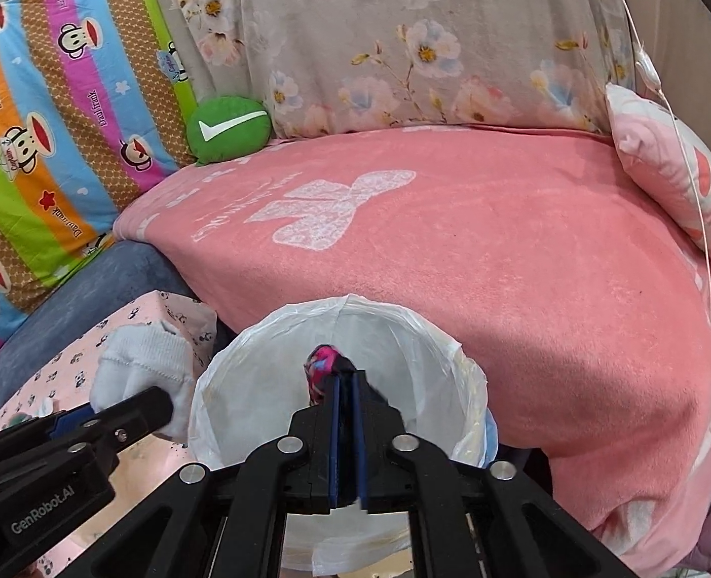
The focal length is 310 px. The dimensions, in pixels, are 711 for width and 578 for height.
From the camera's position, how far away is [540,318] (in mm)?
240

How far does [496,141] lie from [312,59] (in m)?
0.642

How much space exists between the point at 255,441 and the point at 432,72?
2.969ft

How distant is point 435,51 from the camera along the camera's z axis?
632 millimetres

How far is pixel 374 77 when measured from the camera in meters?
0.781

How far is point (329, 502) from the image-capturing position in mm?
64

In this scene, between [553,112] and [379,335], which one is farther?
[553,112]

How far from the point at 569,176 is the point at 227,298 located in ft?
2.112

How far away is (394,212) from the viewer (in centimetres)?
42.6

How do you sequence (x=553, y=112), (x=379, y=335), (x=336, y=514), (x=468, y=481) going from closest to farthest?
(x=468, y=481), (x=336, y=514), (x=379, y=335), (x=553, y=112)

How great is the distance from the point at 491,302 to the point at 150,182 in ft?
4.030

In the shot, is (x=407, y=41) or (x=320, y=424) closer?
(x=320, y=424)

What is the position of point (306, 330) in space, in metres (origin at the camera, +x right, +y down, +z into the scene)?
(-0.054, 0.045, 0.340)

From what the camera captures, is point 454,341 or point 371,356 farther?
point 371,356

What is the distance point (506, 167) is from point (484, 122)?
35.1cm

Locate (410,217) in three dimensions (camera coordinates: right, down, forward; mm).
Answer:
(73, -96, 409)

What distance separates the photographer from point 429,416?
0.969 feet

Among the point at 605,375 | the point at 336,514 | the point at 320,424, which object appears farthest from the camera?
the point at 605,375

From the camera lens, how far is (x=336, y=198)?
19.87 inches

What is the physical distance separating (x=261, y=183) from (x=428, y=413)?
2.042 ft

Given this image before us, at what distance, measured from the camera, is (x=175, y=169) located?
3.478 feet

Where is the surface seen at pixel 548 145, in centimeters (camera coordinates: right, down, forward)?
(42.7, -32.2, 54.8)

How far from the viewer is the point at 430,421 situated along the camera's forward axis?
0.295 metres
